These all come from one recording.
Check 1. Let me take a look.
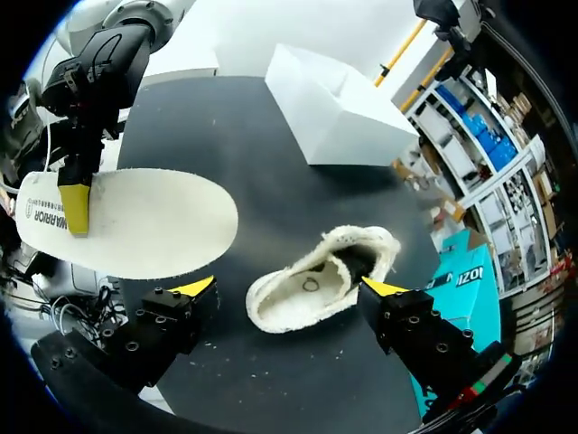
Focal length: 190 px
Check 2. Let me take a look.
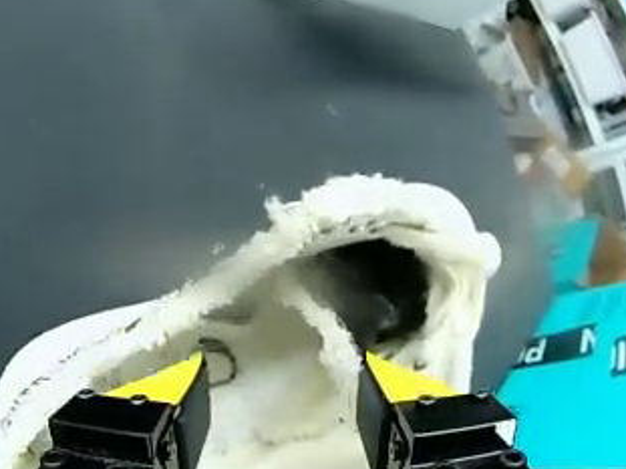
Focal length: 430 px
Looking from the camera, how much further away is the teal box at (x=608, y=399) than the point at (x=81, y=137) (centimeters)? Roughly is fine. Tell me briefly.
It's 7 cm farther away.
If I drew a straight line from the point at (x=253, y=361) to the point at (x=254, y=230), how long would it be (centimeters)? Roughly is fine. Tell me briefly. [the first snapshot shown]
It's about 19 cm.
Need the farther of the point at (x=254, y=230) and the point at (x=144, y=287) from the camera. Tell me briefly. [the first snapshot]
The point at (x=254, y=230) is further.
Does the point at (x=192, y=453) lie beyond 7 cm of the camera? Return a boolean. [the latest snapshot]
true
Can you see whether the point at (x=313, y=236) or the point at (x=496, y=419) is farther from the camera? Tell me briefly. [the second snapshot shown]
The point at (x=313, y=236) is further away.
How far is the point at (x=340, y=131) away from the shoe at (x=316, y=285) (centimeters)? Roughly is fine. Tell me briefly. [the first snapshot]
Close to 26 cm.
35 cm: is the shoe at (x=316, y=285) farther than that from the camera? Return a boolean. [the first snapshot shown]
false
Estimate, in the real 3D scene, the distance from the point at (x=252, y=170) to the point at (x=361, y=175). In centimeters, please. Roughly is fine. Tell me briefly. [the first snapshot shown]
Somewhere around 26 cm.
